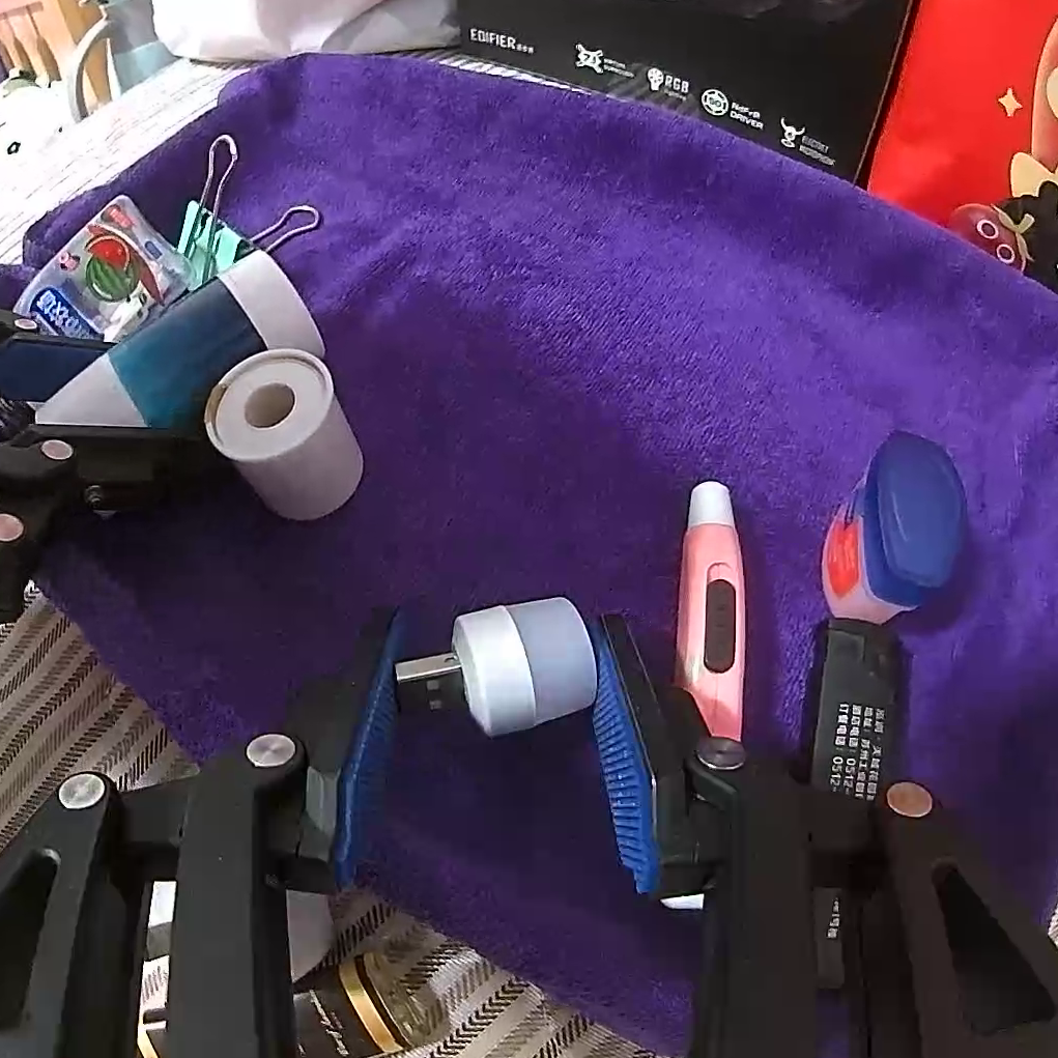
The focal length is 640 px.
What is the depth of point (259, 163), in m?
0.223
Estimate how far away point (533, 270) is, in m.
0.187
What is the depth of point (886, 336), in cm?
16.5
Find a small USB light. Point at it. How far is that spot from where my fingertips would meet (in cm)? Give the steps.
Where the fingertips would meet: pixel (502, 646), depth ≈ 12.9 cm
Small USB light: pixel (516, 663), depth ≈ 10.2 cm
Ahead = object depth − fingertip depth = 10.2 − 12.9 = -2.7 cm
Right of the fingertips ≈ 0.2 cm
Down from the fingertips ≈ -0.5 cm
Straight-line distance = √(ahead² + right² + down²) = √((-2.7)² + 0.2² + (-0.5)²) = 2.8 cm
